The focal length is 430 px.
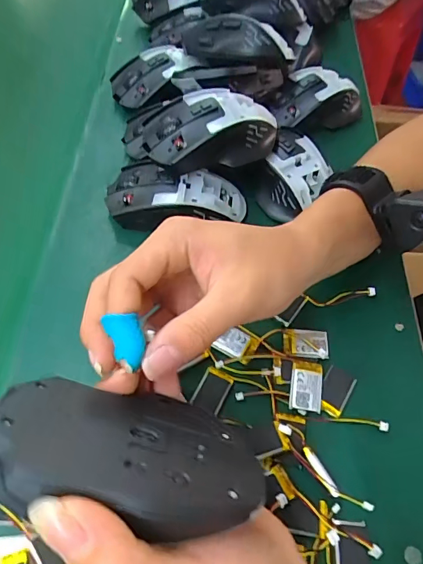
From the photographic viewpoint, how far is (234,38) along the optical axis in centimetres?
39.9

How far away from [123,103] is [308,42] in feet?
0.729

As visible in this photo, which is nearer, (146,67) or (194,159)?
(194,159)

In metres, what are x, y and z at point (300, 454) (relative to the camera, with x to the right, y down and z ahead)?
(0.054, 0.105, 0.265)

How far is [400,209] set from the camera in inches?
10.42

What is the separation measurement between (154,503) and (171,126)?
27.5cm

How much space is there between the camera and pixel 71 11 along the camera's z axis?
1038 millimetres

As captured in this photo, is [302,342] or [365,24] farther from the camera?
[365,24]

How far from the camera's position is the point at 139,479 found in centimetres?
15.7

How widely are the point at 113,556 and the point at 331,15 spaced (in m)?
0.597

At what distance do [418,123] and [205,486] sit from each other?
1.077ft

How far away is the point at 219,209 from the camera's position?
35.1 centimetres

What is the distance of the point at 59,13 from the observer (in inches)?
41.36

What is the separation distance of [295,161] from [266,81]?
0.355 ft

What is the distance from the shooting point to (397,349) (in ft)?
1.079

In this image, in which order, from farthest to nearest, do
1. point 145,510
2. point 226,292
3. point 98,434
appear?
point 226,292 → point 98,434 → point 145,510

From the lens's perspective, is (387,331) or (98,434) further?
(387,331)

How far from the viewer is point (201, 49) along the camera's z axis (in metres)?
0.429

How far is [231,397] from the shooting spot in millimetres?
293

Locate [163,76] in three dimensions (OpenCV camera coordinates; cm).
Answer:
(-4.8, -20.7, 42.6)

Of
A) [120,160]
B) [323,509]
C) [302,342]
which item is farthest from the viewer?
[120,160]

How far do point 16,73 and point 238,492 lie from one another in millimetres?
1414

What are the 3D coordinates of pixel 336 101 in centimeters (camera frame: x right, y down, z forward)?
(12.5, -18.1, 42.3)
